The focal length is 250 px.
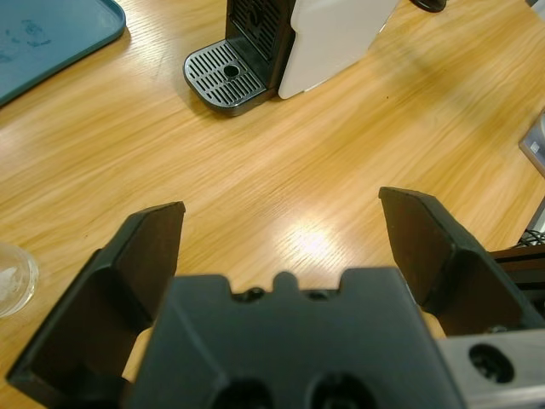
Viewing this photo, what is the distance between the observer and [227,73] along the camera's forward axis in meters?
0.303

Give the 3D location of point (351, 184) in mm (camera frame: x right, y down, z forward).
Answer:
(98, -49, 337)

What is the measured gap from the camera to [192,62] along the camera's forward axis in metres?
0.293

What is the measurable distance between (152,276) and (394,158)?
0.368m

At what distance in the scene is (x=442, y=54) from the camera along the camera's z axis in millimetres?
463

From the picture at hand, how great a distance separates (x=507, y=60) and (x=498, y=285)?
0.729 m

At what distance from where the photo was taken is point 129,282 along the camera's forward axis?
76 millimetres

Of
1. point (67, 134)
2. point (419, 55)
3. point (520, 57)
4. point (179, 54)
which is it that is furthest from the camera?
point (520, 57)

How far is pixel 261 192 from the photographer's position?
0.986 feet

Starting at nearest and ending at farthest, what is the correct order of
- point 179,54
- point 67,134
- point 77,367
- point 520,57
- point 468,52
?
point 77,367 → point 67,134 → point 179,54 → point 468,52 → point 520,57

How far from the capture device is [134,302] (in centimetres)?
8.0

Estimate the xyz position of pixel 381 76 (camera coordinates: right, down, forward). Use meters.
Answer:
(0.167, -0.232, 0.405)

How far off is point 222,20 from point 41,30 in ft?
0.720

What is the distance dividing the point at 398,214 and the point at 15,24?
17.93 inches

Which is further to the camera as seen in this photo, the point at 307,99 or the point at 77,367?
the point at 307,99

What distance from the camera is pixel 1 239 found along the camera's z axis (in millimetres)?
222

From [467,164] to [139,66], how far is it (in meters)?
0.493

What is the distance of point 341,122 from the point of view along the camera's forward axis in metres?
0.360

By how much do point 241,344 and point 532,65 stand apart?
2.843ft

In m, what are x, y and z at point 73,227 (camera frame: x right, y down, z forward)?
(-0.197, 0.006, 0.242)

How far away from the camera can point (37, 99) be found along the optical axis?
10.31 inches

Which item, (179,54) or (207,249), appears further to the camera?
(179,54)

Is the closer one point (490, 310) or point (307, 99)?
point (490, 310)
